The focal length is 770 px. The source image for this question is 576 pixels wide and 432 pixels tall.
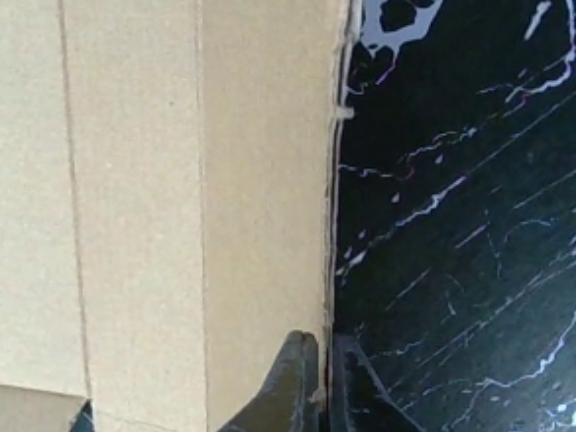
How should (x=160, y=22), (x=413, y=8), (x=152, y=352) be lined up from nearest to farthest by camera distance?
(x=413, y=8)
(x=160, y=22)
(x=152, y=352)

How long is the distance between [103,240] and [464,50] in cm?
13.0

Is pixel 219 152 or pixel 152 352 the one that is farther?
pixel 152 352

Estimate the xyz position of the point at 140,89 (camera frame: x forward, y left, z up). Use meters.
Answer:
(0.243, 0.045, 0.039)

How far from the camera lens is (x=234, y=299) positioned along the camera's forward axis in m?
0.249

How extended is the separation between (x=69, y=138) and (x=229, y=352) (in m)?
0.086

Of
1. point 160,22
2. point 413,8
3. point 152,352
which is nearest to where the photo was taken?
point 413,8

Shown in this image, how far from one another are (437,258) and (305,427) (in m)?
0.137

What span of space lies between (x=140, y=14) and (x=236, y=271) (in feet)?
0.274

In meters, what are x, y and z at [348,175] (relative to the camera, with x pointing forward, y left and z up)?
(0.229, -0.018, 0.012)

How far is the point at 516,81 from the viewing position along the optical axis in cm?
21.0

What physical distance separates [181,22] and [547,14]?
105mm

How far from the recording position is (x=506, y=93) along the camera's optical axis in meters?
0.211

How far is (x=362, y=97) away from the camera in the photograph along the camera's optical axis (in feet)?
0.732

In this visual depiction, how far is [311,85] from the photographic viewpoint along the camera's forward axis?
0.226 m

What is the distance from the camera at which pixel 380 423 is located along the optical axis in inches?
3.75

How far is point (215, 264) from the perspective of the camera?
0.248 metres

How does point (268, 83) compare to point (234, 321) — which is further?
point (234, 321)

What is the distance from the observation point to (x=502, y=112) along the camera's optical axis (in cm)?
21.2

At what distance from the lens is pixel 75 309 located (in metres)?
0.267

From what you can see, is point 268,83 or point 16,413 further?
point 16,413

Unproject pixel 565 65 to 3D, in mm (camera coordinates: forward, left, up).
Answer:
(205, -75, 41)

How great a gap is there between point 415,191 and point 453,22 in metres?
0.048
